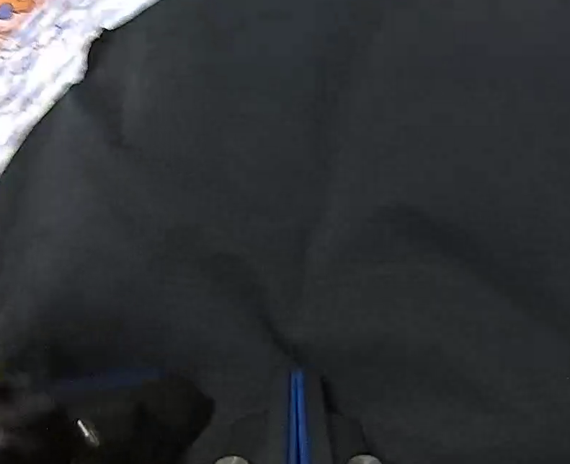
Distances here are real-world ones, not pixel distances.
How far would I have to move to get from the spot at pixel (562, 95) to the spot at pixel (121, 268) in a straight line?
178 millimeters
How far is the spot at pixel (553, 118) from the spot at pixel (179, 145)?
152 millimeters
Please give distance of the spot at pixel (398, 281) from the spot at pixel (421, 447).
49 millimeters
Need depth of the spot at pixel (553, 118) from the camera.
129 millimeters
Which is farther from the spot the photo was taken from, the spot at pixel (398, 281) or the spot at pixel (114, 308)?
the spot at pixel (114, 308)
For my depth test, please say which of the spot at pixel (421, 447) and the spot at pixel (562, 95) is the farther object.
the spot at pixel (562, 95)
